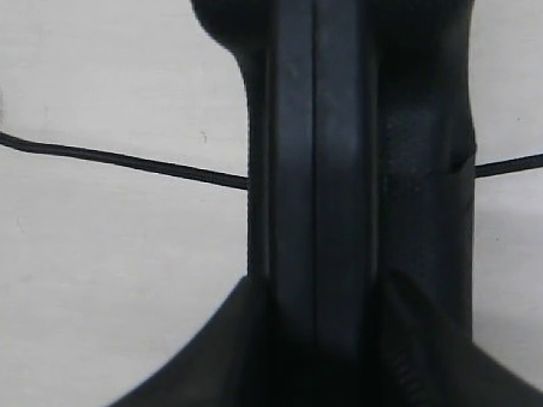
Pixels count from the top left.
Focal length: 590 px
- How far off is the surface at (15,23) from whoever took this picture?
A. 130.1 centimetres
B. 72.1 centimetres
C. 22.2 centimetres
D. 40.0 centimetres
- D
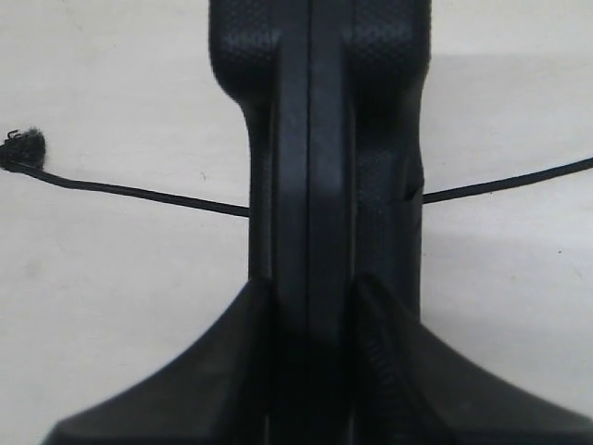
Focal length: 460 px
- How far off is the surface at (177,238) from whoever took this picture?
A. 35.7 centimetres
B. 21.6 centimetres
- A
